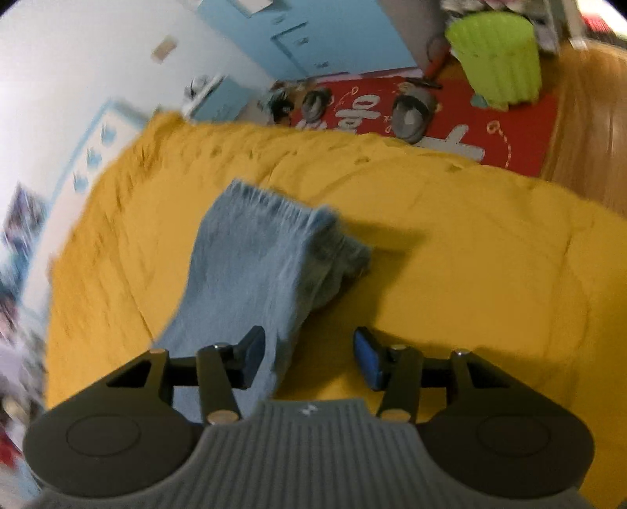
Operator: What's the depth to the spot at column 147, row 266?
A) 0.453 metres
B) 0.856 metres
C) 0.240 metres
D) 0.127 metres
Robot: A
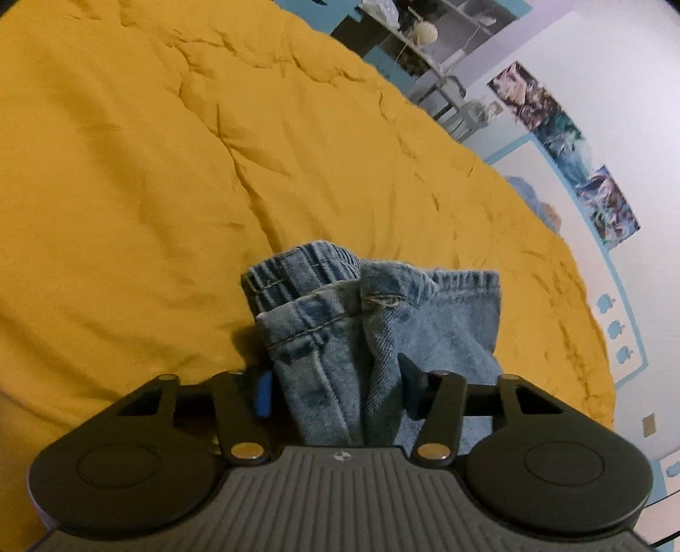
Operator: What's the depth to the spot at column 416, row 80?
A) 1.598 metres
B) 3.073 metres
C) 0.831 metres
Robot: A
